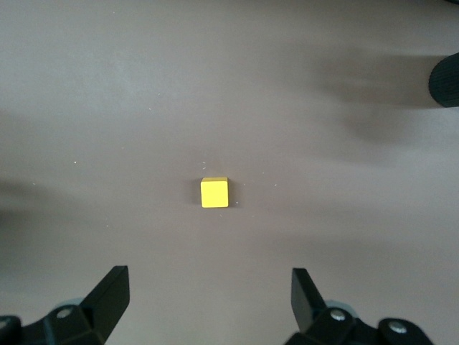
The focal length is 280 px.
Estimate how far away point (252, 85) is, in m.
0.53
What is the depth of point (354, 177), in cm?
55.6
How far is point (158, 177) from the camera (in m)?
0.57
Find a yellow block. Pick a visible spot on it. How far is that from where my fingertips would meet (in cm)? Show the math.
Where the fingertips would meet: pixel (213, 274), depth ≈ 16.4 cm
Yellow block: pixel (214, 187), depth ≈ 51.4 cm
Forward = object depth − fingertip depth = 51.4 − 16.4 = 35.0 cm
Right of the fingertips ≈ -2.1 cm
Down from the fingertips ≈ -3.5 cm
Total distance = √(forward² + right² + down²) = √(35.0² + (-2.1)² + (-3.5)²) = 35.2 cm
